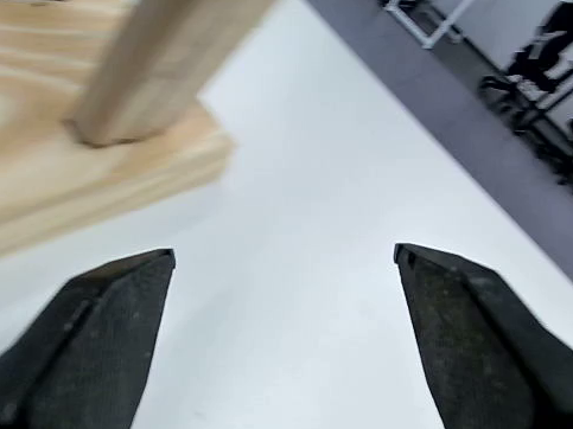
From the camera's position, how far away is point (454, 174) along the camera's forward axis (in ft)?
1.224

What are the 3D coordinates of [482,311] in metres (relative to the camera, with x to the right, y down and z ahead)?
(0.034, 0.017, 0.062)

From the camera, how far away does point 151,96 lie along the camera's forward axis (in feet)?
0.447

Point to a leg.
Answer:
(193, 11)

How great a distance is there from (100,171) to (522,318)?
147mm

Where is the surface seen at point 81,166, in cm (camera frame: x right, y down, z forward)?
(-8.0, -1.9, 14.3)

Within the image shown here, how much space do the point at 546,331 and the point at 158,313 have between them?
0.084 m

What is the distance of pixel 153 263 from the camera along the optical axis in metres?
0.089

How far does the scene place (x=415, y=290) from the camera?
8.9 centimetres

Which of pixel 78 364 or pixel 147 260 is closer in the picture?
pixel 78 364

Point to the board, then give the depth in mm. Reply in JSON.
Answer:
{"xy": [30, 174], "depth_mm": 132}

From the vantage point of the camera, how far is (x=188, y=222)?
0.621 feet

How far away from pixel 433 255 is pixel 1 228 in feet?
0.459

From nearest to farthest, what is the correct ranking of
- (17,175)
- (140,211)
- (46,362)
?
1. (46,362)
2. (17,175)
3. (140,211)

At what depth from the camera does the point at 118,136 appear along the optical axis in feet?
0.486

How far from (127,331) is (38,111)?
4.59 inches

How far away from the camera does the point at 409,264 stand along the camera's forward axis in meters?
0.093

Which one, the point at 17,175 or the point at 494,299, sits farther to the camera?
the point at 17,175

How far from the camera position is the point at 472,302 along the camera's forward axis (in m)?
0.064
